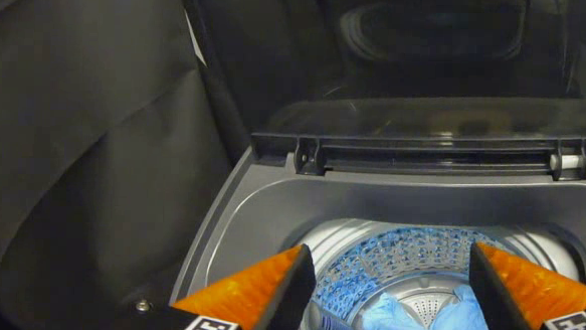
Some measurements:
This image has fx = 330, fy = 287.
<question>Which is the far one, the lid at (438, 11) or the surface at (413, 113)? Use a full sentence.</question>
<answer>Of the two, the lid at (438, 11) and the surface at (413, 113), the farther is the surface at (413, 113).</answer>
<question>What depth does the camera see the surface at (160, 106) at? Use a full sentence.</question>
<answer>The surface at (160, 106) appears at a camera distance of 64.6 cm.</answer>
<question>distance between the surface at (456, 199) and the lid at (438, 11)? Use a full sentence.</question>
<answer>A straight line from the surface at (456, 199) to the lid at (438, 11) would be 17.1 cm long.</answer>
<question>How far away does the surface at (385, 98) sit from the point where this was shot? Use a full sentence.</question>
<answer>The image puts the surface at (385, 98) at a depth of 25.1 cm.</answer>
